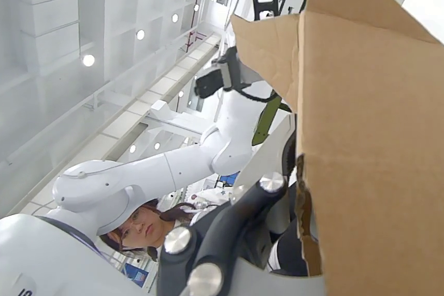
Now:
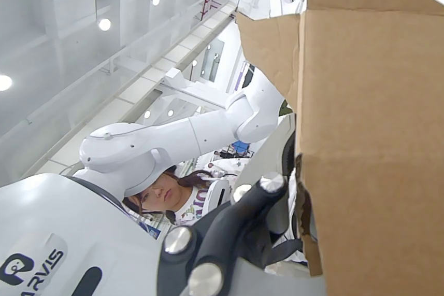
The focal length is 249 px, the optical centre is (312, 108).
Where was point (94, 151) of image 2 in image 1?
[67, 190]
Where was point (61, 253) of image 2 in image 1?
[30, 293]
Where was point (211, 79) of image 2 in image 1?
[198, 109]
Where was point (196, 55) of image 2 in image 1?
[182, 86]
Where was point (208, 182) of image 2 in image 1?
[191, 214]
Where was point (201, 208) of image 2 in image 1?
hidden
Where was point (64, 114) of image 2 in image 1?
[45, 153]
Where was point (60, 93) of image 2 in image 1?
[42, 131]
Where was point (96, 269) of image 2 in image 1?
out of view
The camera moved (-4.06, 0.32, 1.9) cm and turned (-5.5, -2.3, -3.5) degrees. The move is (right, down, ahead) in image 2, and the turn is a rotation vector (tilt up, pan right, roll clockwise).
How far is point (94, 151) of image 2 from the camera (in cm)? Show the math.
Same point in image 1: (67, 190)
Lens distortion: too large to triangulate
Depth by eye ≈ 42.1 cm
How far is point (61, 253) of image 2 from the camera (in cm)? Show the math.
Same point in image 1: (30, 293)
Lens distortion: too large to triangulate
Depth by eye ≈ 26.4 cm
